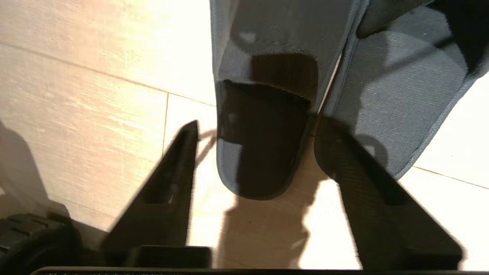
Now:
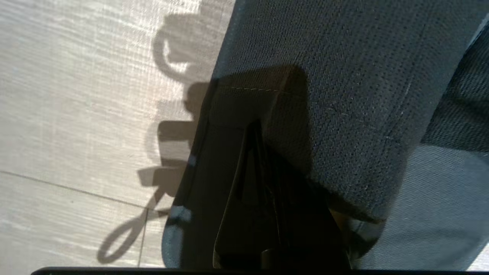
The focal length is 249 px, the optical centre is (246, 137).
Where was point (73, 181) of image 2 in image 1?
[119, 71]
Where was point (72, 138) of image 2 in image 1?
[117, 37]
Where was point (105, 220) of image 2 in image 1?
[140, 102]
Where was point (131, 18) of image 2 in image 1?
out of view
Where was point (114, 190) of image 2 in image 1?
[145, 77]
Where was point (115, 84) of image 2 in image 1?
out of view
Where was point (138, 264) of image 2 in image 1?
[164, 142]
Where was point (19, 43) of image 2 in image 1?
out of view
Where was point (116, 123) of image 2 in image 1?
[144, 24]
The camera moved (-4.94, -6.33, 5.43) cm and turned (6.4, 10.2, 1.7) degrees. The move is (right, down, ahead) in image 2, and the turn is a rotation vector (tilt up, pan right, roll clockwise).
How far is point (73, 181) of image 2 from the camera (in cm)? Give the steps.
Match in image 1: (119, 71)
Lens distortion: small
Without the rotation = (119, 71) rotated by (-6.4, -10.2, -1.7) degrees = (59, 99)
Shift in y = 99 − 181 = -82 px
Pixels from centre = 99 − 137 = -38 px
Depth = (focal length × move down − pixels from centre × move ahead) / shift = (249 × (-6.33) − (-38) × 5.43) / (-82) = (-1576.17 − (-206.34)) / (-82) = -1369.83 / (-82) = 16.7 cm
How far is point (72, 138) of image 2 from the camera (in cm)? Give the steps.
Match in image 1: (117, 37)
Lens distortion: small
Without the rotation = (117, 37) rotated by (-6.4, -10.2, -1.7) degrees = (58, 63)
Shift in y = 63 − 138 = -75 px
Pixels from centre = 63 − 137 = -74 px
Depth = (focal length × move down − pixels from centre × move ahead) / shift = (249 × (-6.33) − (-74) × 5.43) / (-75) = (-1576.17 − (-401.82)) / (-75) = -1174.35 / (-75) = 15.7 cm
